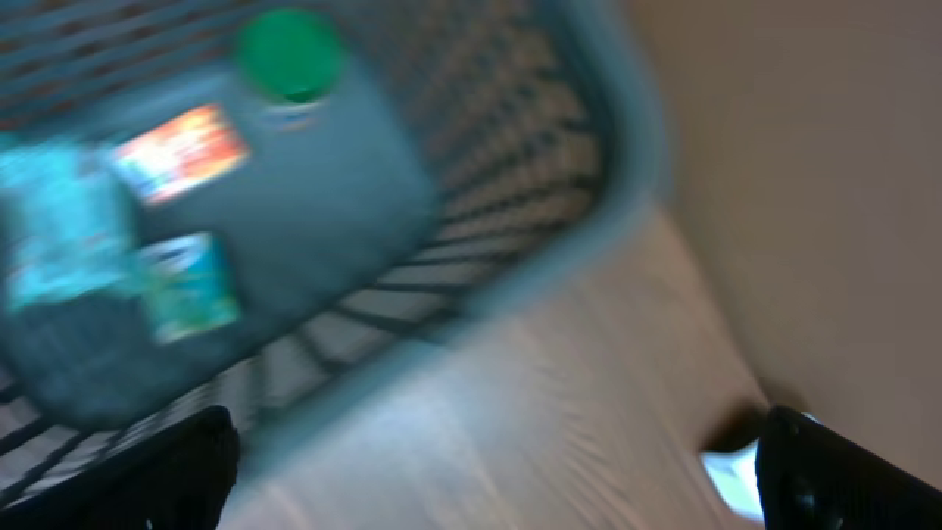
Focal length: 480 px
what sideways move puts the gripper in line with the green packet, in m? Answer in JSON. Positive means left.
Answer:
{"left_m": 0.225}
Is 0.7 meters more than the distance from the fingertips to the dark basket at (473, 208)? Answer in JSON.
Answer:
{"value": true}
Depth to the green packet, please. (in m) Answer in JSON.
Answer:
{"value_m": 0.379}
